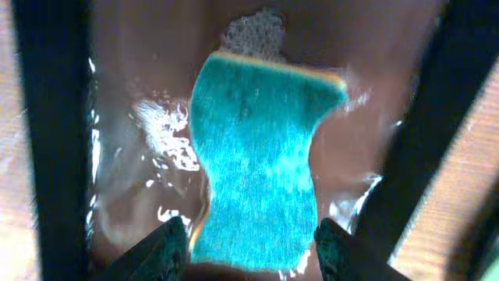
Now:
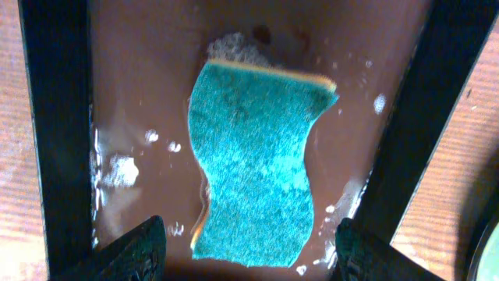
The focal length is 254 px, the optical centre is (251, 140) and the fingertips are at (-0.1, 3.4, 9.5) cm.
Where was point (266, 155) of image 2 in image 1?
[270, 155]
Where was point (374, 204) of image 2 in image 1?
[381, 207]
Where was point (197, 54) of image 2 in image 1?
[206, 39]
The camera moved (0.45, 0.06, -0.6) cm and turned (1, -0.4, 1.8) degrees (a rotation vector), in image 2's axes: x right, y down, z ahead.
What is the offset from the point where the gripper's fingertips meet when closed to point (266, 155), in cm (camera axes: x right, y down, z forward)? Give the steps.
Match in image 1: (270, 155)
Lens distortion: small
Without the rotation = (270, 155) rotated by (-1, 0.4, -1.8) degrees = (272, 159)
Shift in x = 272 - 266 = 6 px, too small to triangulate
Depth by eye ≈ 15.7 cm
Right of the camera = (x - centre x) · depth / focal length = (266 - 251) · 15.7 / 254 = 0.9 cm
Down from the camera = (y - centre y) · depth / focal length = (155 - 140) · 15.7 / 254 = 0.9 cm
From the fingertips = (right, down, depth) - fingertips = (0.9, 0.9, 15.7) - (-0.1, 3.4, 9.5) = (1.0, -2.5, 6.2) cm
Would closing now pinch that exact spot? no
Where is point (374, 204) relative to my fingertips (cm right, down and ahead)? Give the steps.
Match in image 1: (381, 207)
Lens distortion: small
Without the rotation = (381, 207) rotated by (-1, 0.4, -1.8) degrees = (386, 208)
Shift in x = 386 - 374 = 12 px
Pixels from centre = 386 - 251 = 135 px
Depth = (focal length · move right - pixels from centre · move ahead) / shift = (254 · 0.45 - 135 · (-0.6)) / 12 = (114.3 - (-81)) / 12 = 195.3 / 12 = 16.3 cm
Right of the camera = (x - centre x) · depth / focal length = (374 - 251) · 16.3 / 254 = 7.9 cm
Down from the camera = (y - centre y) · depth / focal length = (204 - 140) · 16.3 / 254 = 4.1 cm
From the fingertips = (right, down, depth) - fingertips = (7.9, 4.1, 16.3) - (-0.1, 3.4, 9.5) = (8.0, 0.7, 6.8) cm
Would closing now pinch that exact spot? no
